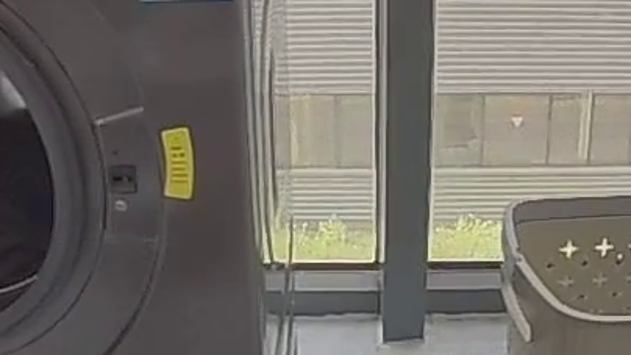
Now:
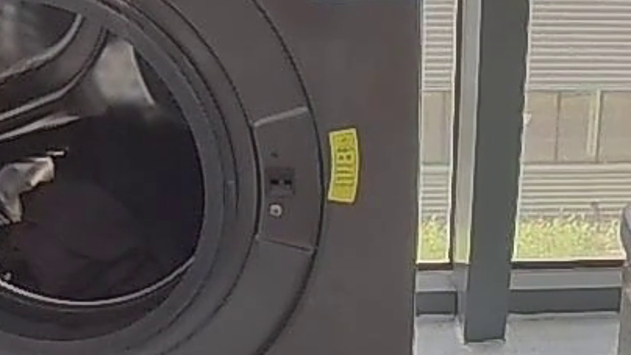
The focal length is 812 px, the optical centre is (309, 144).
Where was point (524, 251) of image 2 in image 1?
[446, 251]
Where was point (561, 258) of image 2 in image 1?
[482, 259]
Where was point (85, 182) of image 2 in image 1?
out of view
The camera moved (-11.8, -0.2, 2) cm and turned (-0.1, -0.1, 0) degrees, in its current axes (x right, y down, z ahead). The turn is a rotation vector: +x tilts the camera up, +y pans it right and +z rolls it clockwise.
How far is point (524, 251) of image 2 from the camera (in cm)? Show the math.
In image 1: (446, 251)
Lens distortion: small
Without the rotation = (446, 251) rotated by (0.1, 0.1, 0) degrees = (447, 250)
Disparity in x = 447 - 524 = -77 px
Pixels from centre = 447 - 309 = 138 px
Depth = (focal length · move right - pixels from centre · move ahead) / disparity = (812 · (-11.8) - 138 · 2) / (-77) = (-9581.6 - 276) / (-77) = -9857.6 / (-77) = 128.0 cm
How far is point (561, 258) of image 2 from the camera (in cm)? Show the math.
In image 1: (482, 259)
Lens distortion: too large to triangulate
Depth ≈ 126.7 cm
